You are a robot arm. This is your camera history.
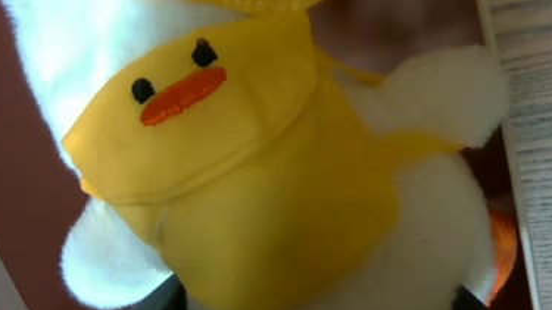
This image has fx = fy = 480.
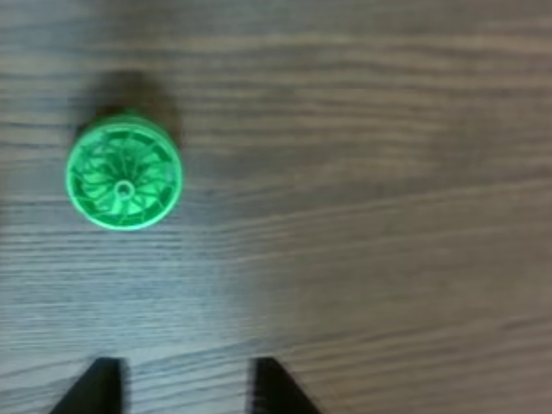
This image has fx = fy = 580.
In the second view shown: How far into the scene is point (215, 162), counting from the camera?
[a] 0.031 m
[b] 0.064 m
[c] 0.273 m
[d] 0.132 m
c
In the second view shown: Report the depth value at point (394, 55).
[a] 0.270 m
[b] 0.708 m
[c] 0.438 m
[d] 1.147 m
a
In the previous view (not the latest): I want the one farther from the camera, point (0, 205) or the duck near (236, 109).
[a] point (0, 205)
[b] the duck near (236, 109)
a
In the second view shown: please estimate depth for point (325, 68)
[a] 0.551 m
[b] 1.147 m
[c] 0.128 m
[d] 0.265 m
d
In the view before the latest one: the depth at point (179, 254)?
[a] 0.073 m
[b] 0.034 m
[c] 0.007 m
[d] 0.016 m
a
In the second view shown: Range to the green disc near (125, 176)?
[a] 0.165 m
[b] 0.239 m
b
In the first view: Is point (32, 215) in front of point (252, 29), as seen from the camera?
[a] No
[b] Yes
a
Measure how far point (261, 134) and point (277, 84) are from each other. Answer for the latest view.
0.024 m
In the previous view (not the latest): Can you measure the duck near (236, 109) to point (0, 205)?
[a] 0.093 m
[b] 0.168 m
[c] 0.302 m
b
